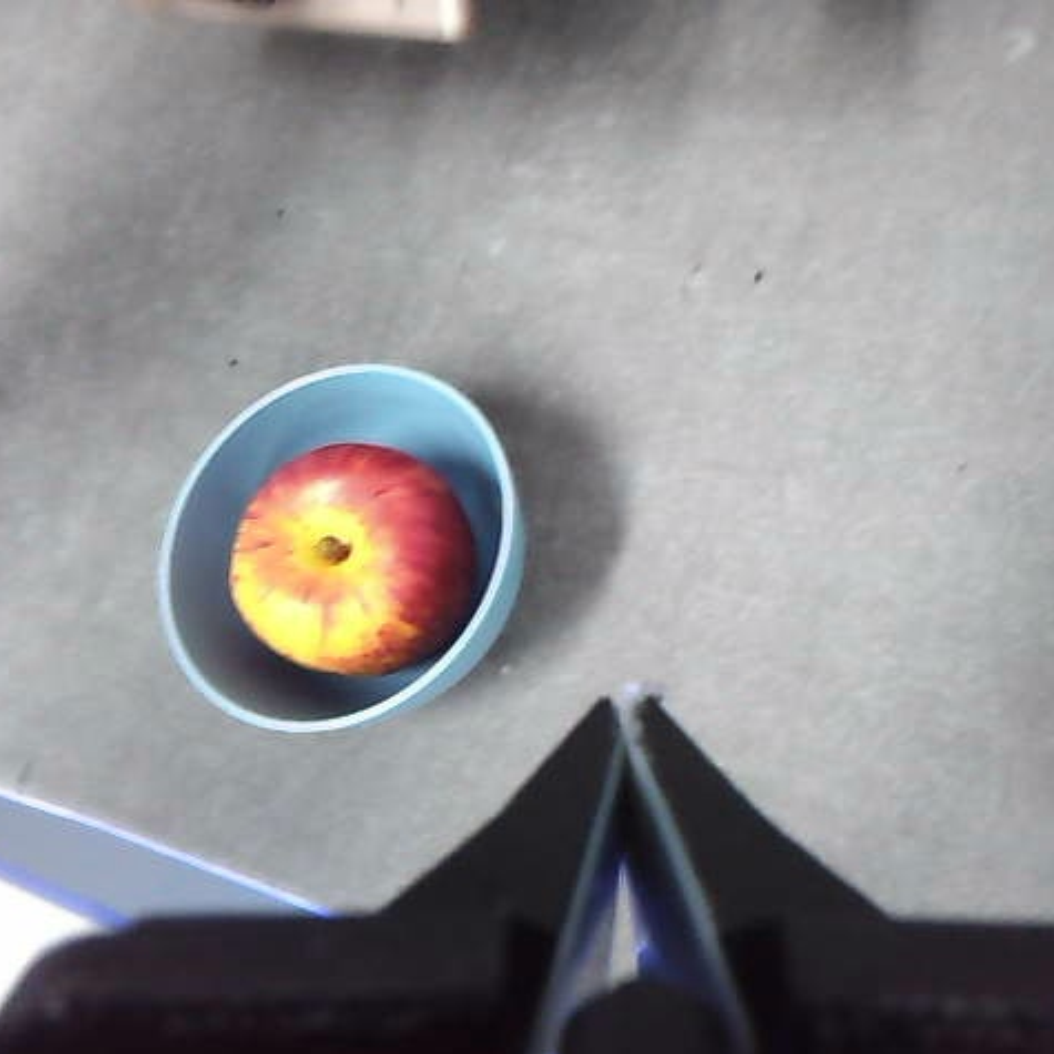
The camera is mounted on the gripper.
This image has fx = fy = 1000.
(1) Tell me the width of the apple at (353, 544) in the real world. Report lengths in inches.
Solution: Somewhere near 3.0 inches.
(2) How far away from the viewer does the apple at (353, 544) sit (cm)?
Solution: Roughly 31.3 centimetres.
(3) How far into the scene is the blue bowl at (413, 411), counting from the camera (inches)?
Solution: That's 13.8 inches.
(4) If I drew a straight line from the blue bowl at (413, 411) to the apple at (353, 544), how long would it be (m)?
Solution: Approximately 0.060 metres.
